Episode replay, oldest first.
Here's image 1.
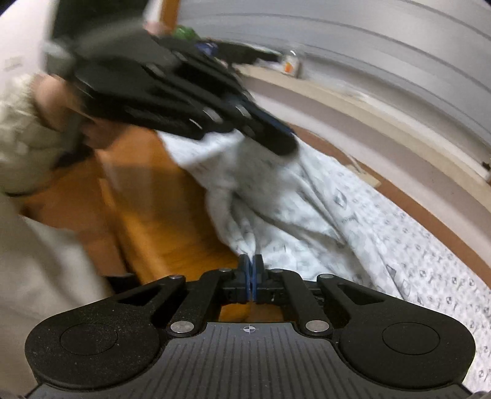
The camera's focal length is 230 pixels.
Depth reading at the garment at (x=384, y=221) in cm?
26.5 centimetres.
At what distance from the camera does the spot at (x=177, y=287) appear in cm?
7.9 centimetres.
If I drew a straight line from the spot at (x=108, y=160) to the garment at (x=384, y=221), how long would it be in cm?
38.3 centimetres.
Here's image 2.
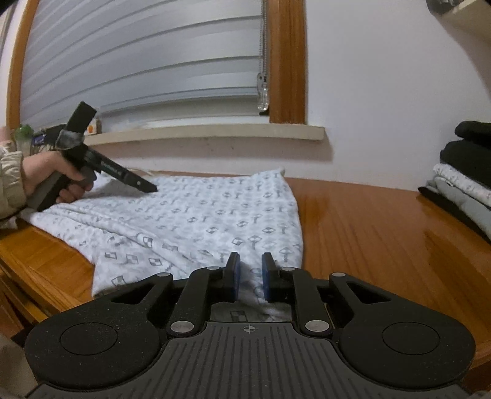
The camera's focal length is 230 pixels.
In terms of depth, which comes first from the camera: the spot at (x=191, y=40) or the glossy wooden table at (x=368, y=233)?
The glossy wooden table at (x=368, y=233).
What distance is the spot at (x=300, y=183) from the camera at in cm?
45.9 centimetres.
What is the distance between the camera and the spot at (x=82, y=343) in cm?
4.2 centimetres.
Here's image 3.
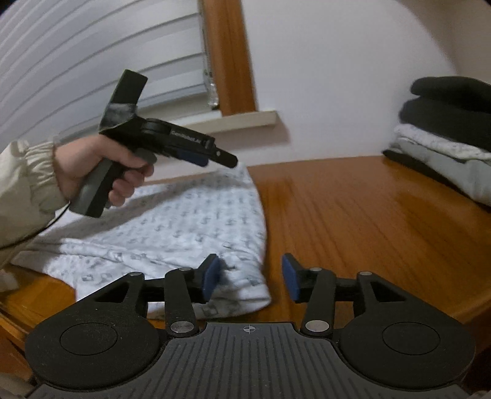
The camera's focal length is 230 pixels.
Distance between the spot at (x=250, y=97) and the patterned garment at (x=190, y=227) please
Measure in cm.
32.7 centimetres.
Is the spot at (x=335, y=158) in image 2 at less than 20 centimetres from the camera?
Nope.
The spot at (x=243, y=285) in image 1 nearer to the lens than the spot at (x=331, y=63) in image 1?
Yep.
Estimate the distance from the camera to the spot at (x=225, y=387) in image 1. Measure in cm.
3.5 centimetres.
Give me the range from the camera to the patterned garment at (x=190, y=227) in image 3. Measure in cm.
24.1 centimetres.
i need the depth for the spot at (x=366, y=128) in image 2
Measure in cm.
44.3 centimetres.
